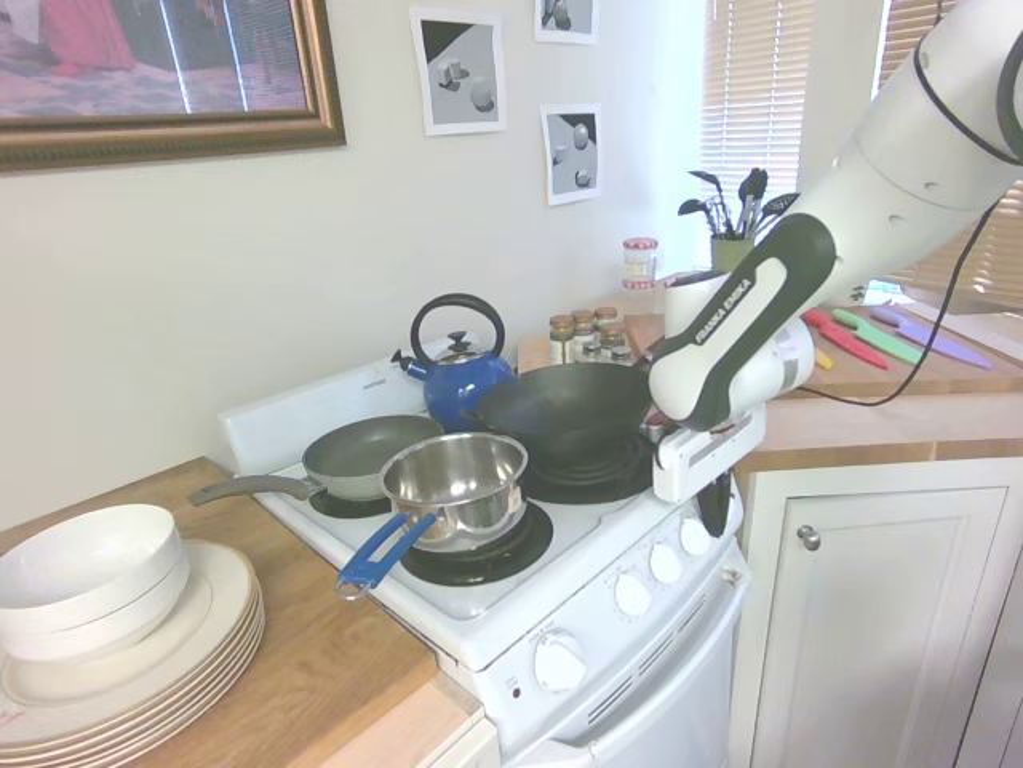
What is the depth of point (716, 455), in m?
0.774
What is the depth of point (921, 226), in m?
0.445
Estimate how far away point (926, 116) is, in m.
0.402
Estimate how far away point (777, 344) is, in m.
0.620
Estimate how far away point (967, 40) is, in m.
0.376
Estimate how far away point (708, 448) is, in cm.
76.6
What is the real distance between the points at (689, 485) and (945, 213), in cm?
40.3
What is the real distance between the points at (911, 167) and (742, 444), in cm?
44.7
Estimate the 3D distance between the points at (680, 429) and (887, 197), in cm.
35.9
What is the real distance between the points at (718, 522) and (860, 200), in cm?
47.7
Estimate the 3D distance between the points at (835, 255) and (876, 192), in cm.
4.9
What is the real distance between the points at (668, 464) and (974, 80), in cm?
45.4
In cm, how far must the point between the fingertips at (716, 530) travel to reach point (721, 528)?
1.5
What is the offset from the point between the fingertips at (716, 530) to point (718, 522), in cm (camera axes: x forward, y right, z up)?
-2.1, -0.5, 1.5
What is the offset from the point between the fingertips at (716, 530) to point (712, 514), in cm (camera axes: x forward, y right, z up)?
-2.3, -1.4, 2.6
